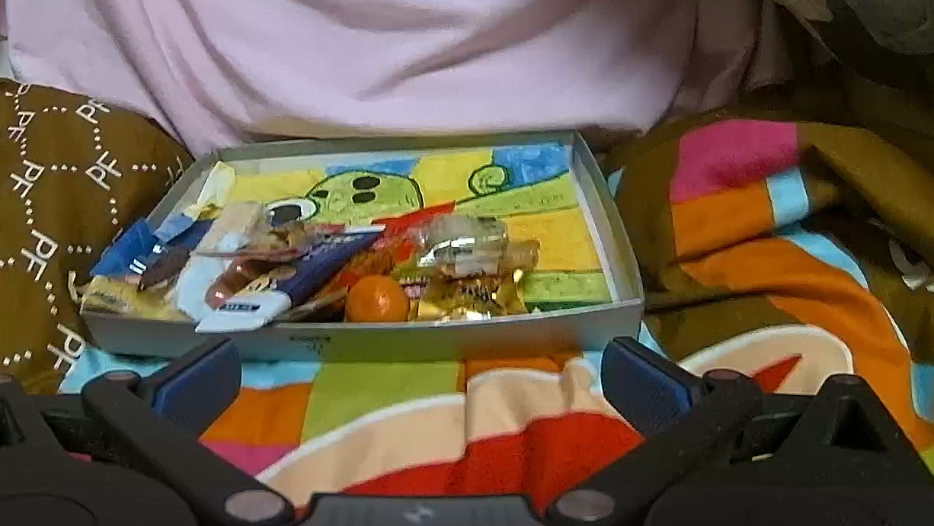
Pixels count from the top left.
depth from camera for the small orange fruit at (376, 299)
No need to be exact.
Approximately 30 cm.
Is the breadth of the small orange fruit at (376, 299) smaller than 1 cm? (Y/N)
N.
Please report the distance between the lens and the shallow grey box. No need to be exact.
Approximately 29 cm.
